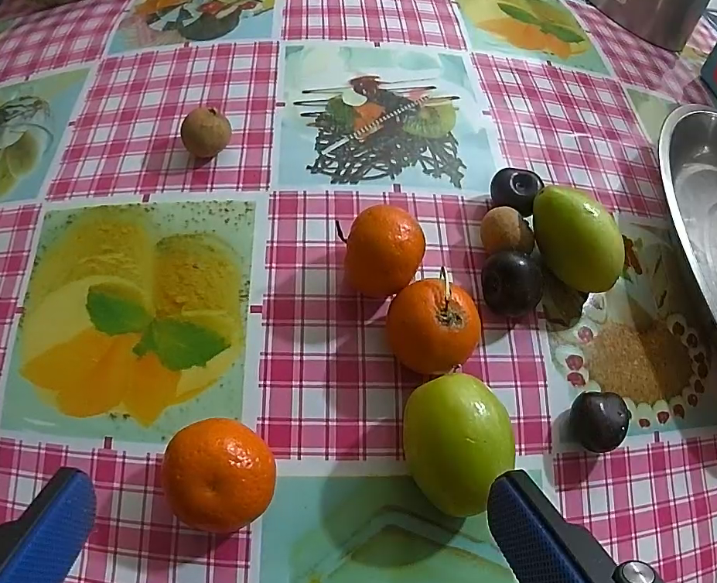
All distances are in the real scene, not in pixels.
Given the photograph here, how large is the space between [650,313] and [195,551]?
0.785 feet

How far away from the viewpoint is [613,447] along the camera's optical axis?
16.7cm

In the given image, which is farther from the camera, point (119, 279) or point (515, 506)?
point (119, 279)

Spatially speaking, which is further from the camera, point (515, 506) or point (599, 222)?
point (599, 222)

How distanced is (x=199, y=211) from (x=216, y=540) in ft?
0.482

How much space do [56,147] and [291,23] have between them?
0.565 ft

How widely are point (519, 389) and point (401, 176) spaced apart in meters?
0.116

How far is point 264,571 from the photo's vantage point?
5.86 inches

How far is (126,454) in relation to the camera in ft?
0.538

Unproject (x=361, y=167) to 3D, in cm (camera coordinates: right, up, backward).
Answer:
(0.3, 6.2, -23.4)

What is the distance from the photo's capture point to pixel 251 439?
0.147 metres

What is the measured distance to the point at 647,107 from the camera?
289 millimetres

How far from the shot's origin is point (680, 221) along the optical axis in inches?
7.95

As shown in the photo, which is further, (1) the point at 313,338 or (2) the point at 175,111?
(2) the point at 175,111

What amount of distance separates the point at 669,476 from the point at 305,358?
18.2 centimetres

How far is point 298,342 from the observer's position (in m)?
0.192

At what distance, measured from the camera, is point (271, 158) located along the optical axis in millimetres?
233

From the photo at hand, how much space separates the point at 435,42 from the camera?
28.6cm

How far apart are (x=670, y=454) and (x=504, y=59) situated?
25.8 cm

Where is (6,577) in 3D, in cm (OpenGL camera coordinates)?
(-5.8, -4.8, -5.2)

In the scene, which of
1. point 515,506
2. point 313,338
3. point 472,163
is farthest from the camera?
point 472,163

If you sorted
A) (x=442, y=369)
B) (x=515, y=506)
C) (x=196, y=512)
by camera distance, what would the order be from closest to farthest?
1. (x=515, y=506)
2. (x=196, y=512)
3. (x=442, y=369)

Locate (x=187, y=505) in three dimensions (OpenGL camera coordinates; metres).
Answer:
(-0.053, -0.068, -0.133)
